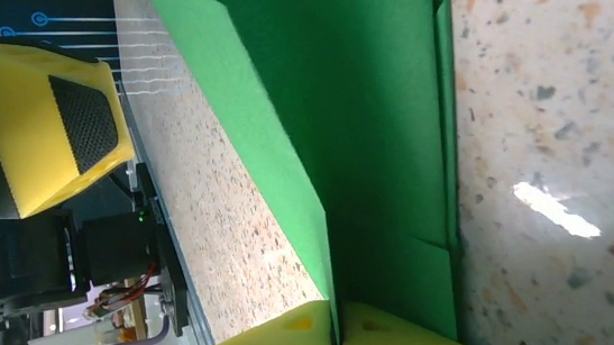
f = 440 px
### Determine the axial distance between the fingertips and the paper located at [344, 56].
Roughly 0.8 centimetres

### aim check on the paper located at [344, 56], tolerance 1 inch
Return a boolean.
False

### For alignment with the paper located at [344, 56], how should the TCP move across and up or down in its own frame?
0.1 centimetres right; 5.5 centimetres up

